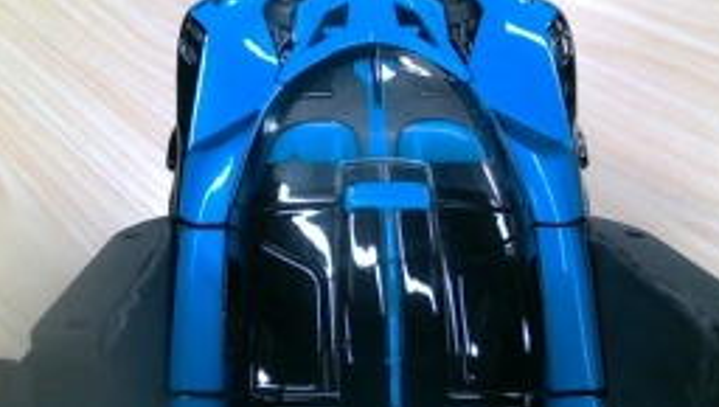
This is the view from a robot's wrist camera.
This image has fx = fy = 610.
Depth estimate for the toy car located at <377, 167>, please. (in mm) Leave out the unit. 82
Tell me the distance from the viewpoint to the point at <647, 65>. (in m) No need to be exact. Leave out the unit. 0.29
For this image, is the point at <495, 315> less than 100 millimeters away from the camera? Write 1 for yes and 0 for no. 1
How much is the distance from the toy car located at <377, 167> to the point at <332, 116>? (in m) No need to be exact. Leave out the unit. 0.01
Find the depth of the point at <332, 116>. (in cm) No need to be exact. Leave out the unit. 9
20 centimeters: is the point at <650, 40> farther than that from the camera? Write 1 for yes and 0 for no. 1
